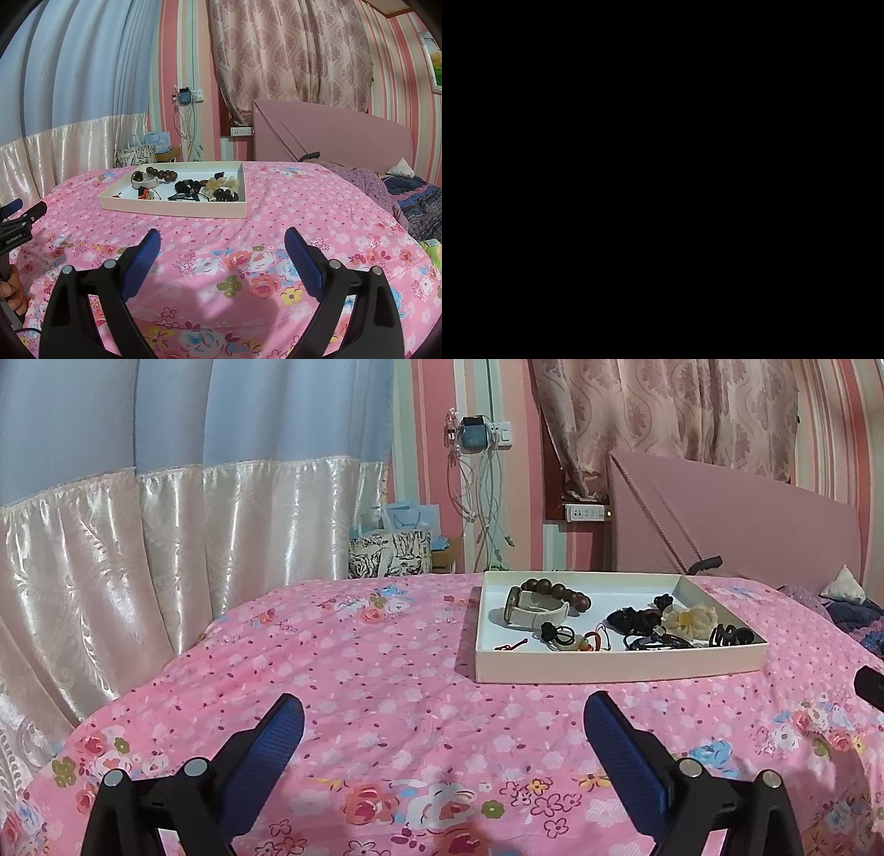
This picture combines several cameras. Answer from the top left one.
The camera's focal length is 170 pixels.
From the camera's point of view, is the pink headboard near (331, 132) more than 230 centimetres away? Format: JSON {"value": false}
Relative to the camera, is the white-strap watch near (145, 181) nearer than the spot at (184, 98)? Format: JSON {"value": true}
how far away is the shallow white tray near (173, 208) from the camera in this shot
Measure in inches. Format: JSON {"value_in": 11.7}
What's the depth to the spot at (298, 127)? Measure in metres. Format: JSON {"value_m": 1.032}
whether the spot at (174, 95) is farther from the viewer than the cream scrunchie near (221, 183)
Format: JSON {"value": true}
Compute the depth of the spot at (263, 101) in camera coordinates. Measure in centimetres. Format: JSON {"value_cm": 102.4}
